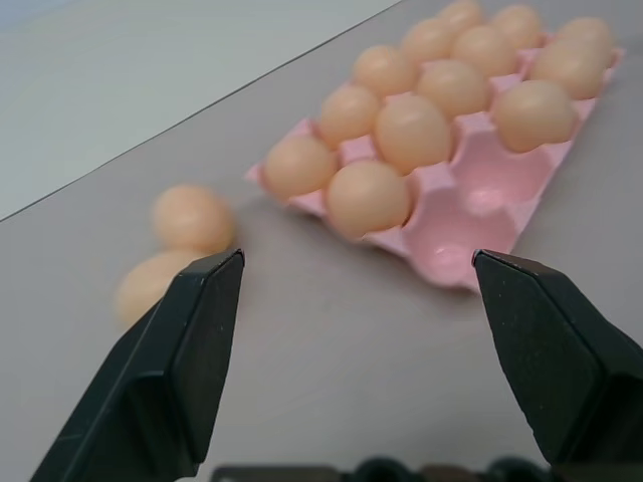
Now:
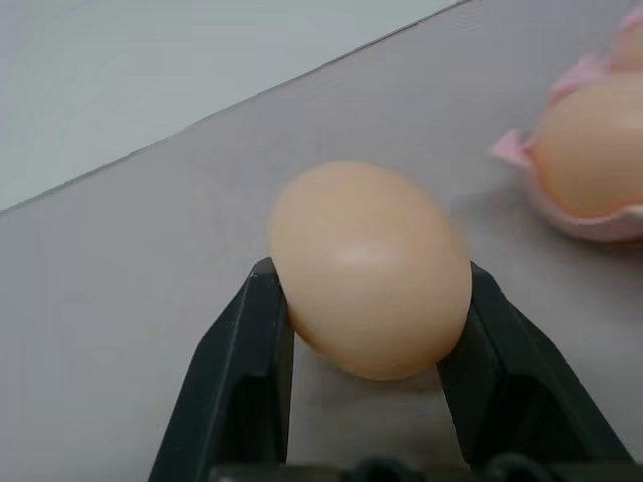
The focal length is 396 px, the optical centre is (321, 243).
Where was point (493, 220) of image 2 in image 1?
[262, 209]
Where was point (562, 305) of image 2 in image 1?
[280, 246]
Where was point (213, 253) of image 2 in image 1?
[116, 242]
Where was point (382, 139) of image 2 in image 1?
[215, 168]
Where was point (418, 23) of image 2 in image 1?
[253, 83]
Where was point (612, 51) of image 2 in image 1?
[313, 117]
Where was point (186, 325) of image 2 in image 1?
[102, 278]
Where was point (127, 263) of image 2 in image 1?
[67, 253]
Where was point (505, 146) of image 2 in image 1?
[253, 171]
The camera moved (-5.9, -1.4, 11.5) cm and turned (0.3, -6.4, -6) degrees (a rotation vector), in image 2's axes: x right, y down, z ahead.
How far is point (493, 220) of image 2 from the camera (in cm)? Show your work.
Same point in image 1: (262, 209)
Lens distortion: small
With the camera's turn undone = (262, 209) rotated by (-0.3, 6.4, 6) degrees = (310, 208)
Disparity in x = 310 - 493 = -183 px
Pixels from centre = 310 - 321 = -11 px
Depth = (focal length * move right - pixels from centre * move ahead) / disparity = (396 * (-5.9) - (-11) * 11.5) / (-183) = (-2336.4 - (-126.5)) / (-183) = -2209.9 / (-183) = 12.1 cm
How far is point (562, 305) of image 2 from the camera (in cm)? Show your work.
Same point in image 1: (280, 246)
Lens distortion: small
With the camera's turn undone = (280, 246) rotated by (-0.3, 6.4, 6) degrees = (324, 246)
Disparity in x = 324 - 562 = -238 px
Pixels from centre = 324 - 321 = 3 px
Depth = (focal length * move right - pixels from centre * move ahead) / disparity = (396 * (-5.9) - 3 * 11.5) / (-238) = (-2336.4 - 34.5) / (-238) = -2370.9 / (-238) = 10.0 cm
